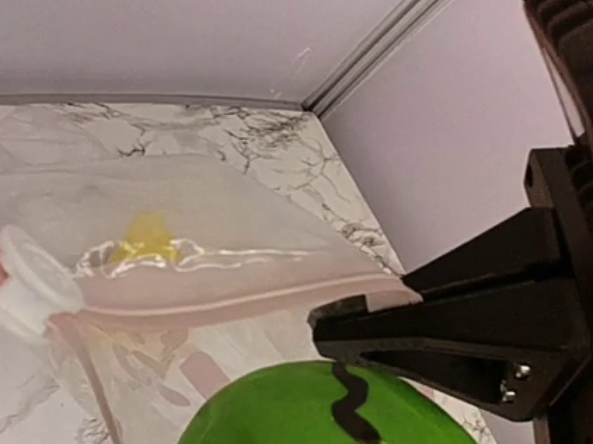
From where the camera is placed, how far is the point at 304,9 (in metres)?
0.55

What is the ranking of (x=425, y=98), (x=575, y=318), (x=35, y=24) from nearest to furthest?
(x=575, y=318) < (x=35, y=24) < (x=425, y=98)

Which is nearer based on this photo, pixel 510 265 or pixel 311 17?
pixel 510 265

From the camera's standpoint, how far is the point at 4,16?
1.143ft

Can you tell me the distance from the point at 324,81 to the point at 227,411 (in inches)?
27.04

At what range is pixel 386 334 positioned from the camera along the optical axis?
0.13m

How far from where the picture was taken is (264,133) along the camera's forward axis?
624 millimetres

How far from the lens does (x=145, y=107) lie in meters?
0.52

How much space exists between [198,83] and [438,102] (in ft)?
1.07

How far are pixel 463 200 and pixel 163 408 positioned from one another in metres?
0.47

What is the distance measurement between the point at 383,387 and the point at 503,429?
624 mm

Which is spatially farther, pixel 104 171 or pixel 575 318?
pixel 104 171

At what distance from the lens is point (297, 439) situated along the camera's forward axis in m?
0.07

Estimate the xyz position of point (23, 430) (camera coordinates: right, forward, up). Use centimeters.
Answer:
(-19.4, 27.1, -14.2)

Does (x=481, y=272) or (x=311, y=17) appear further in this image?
(x=311, y=17)

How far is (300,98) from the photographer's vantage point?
735 mm

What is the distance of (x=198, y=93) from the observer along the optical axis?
60.2cm

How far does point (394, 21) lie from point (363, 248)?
330 mm

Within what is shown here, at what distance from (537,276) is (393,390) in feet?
0.18

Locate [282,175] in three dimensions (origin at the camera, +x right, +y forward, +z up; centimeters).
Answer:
(-1.8, 59.7, 5.8)

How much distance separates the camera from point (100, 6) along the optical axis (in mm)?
403

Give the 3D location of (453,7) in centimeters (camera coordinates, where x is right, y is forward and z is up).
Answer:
(21.6, 59.5, 30.4)

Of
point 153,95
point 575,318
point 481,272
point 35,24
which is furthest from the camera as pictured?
point 153,95
